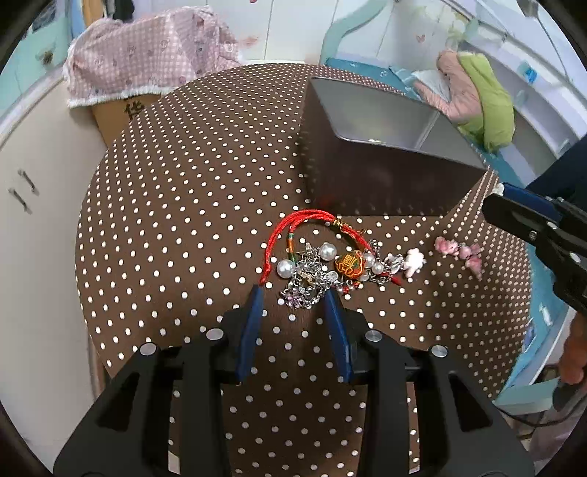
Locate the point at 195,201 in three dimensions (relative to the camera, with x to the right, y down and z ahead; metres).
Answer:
(-0.073, -0.026, 0.157)

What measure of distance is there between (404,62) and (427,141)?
172.3cm

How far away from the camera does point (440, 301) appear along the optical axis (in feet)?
0.459

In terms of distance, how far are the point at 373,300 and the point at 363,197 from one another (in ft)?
0.227

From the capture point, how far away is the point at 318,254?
0.144 m

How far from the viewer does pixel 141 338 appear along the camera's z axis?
0.339 ft

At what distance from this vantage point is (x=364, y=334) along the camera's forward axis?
0.249 feet

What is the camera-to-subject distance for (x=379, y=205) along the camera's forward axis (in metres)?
0.158

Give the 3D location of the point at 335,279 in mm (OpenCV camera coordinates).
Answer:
(27, 27, 137)

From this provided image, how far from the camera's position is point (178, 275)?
0.420 ft

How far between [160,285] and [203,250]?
0.037 meters

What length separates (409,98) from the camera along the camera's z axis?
165 mm

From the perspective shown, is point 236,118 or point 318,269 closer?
point 318,269

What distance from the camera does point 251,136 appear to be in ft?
0.662

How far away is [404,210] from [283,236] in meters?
0.101

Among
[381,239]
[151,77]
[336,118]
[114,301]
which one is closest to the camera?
[114,301]

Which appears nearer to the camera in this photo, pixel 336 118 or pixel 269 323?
pixel 269 323
